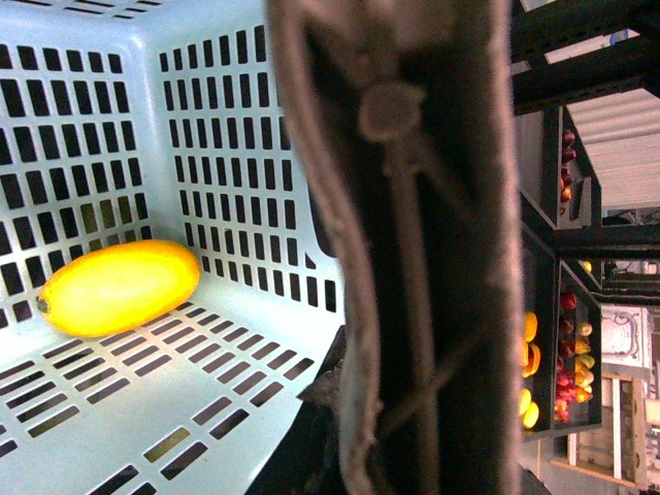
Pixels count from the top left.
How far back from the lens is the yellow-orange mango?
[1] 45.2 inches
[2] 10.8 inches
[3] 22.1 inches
[2]
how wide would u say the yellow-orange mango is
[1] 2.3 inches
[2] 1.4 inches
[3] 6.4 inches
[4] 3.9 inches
[1]
